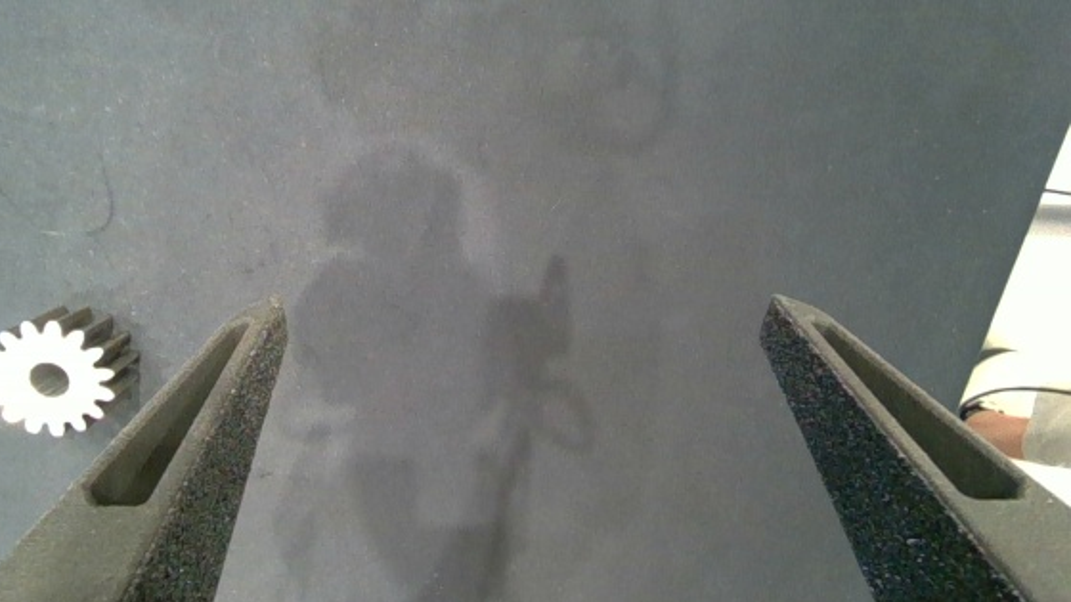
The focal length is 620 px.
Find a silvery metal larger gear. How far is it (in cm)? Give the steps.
Location: (62, 373)
Endpoints: (34, 320), (86, 425)
Span in pixels = sqrt((86 - 34)^2 + (425 - 320)^2) = 117 px
Physical span: about 4.8 cm
Depth = focal length * physical span / span in pixels = 620 * 4.8 / 117 = 25.4 cm
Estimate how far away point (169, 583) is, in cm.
7.6
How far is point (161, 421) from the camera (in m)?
0.09
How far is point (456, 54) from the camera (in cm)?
27.1
